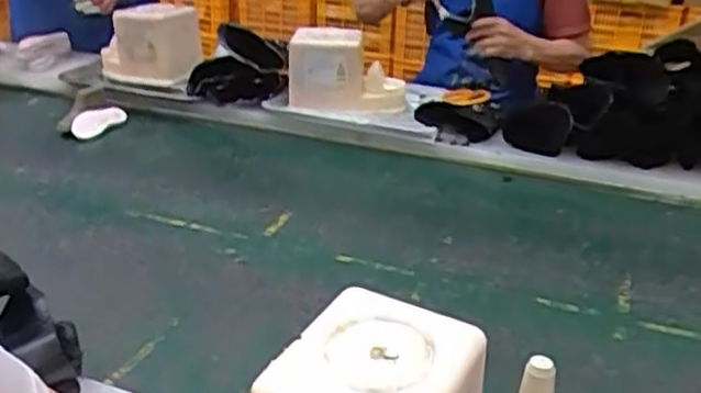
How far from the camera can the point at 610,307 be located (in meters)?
0.982

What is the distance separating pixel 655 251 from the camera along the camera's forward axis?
1.122 m

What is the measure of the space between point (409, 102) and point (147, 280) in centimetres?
65.0

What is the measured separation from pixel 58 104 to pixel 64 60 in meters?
0.173

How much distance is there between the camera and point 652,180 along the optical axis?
1.228 metres

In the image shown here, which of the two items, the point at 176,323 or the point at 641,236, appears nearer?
the point at 176,323

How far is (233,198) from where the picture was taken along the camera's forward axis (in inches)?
50.65

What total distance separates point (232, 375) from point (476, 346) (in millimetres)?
354

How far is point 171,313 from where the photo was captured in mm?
956

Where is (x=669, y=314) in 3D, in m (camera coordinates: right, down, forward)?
(0.421, 0.156, 0.984)

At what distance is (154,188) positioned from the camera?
128.1cm

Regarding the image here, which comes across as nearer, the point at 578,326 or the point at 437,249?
the point at 578,326

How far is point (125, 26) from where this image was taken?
61.53 inches

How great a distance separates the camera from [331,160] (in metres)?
1.395

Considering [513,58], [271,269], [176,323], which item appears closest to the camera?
[176,323]

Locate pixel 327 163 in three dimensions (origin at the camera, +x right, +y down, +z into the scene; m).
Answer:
(-0.042, -0.063, 1.396)

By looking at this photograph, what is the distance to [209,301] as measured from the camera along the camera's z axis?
97.6 centimetres

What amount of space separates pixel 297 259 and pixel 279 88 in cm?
48.0

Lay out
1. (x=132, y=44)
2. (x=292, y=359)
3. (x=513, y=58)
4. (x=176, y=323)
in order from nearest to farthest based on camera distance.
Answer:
1. (x=292, y=359)
2. (x=176, y=323)
3. (x=513, y=58)
4. (x=132, y=44)

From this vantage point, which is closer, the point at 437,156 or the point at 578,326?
the point at 578,326

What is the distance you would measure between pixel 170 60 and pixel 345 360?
1.121 m

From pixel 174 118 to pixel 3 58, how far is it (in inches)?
21.01

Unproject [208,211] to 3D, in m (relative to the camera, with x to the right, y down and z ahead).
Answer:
(-0.233, 0.024, 1.220)
